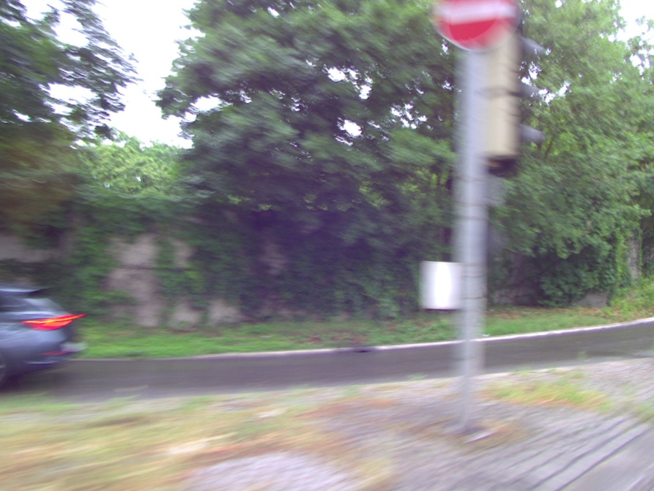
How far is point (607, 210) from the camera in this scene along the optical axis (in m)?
17.5

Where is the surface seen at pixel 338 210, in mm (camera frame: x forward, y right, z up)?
(13069, 277, 852)

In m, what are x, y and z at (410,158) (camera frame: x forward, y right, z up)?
(10.30, 1.65, 1.69)

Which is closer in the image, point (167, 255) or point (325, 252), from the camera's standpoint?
point (167, 255)

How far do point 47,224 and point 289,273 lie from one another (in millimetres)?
6172

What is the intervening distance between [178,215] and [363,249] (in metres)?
4.74

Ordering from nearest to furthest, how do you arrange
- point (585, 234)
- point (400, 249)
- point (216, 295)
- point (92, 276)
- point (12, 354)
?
1. point (12, 354)
2. point (92, 276)
3. point (216, 295)
4. point (400, 249)
5. point (585, 234)

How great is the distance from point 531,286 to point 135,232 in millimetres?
14965

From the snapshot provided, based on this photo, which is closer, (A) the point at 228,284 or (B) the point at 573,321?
(A) the point at 228,284

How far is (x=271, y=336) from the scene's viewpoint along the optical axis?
11.1 m

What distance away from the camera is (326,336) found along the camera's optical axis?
11382mm

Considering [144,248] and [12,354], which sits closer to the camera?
[12,354]

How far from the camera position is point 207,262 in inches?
471

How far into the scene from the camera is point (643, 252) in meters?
26.2

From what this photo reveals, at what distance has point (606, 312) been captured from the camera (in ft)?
54.5

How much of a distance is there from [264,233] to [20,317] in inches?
308

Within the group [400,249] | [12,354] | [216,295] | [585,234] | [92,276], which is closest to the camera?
[12,354]

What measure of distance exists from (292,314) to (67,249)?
19.2ft

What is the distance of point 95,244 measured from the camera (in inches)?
447

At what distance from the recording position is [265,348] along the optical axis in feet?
33.6

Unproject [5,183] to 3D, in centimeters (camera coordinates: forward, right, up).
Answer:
(1234, -816, 152)

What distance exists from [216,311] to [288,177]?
375cm

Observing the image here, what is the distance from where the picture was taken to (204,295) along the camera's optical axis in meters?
12.0
